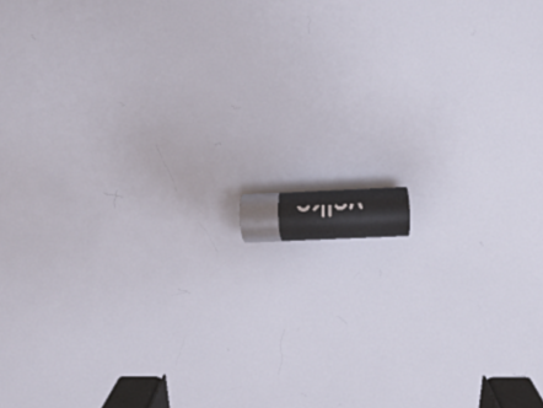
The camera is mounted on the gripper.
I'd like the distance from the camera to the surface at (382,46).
The distance between the lens and the surface at (382,46) is 0.211 m.
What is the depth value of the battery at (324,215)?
From the lens, the battery at (324,215) is about 0.213 m away.
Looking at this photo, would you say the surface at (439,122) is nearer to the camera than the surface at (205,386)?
Yes.
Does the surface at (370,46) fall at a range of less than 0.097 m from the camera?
No.
